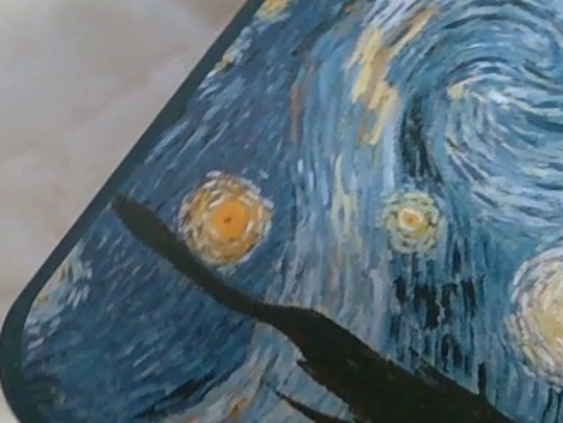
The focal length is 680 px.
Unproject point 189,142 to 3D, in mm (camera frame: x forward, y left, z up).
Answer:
(102, 14, 10)

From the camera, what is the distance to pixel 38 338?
0.095m

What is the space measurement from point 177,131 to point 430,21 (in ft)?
0.140

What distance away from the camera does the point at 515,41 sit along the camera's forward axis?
0.363 feet

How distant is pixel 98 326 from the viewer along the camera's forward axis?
0.096 metres

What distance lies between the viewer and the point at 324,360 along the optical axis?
3.87 inches

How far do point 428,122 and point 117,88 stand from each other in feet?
0.319

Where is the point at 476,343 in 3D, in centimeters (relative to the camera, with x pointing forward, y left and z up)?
(10.1, -2.9, -2.0)

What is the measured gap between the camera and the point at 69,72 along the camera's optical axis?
0.577 ft

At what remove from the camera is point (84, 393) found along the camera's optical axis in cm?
9.4

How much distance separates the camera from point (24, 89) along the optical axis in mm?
173

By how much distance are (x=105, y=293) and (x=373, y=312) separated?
40mm

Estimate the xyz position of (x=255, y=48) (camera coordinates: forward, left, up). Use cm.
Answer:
(10.6, 0.4, 2.5)

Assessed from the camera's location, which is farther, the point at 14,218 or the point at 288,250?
the point at 14,218

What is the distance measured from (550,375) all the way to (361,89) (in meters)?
0.051

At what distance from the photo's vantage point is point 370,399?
9.8cm

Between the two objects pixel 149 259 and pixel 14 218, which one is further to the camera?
pixel 14 218

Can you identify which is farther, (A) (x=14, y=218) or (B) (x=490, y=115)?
(A) (x=14, y=218)

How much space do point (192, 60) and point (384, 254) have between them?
9.9cm

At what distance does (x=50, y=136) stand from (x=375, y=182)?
0.101 meters

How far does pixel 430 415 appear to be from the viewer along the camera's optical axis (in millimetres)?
98
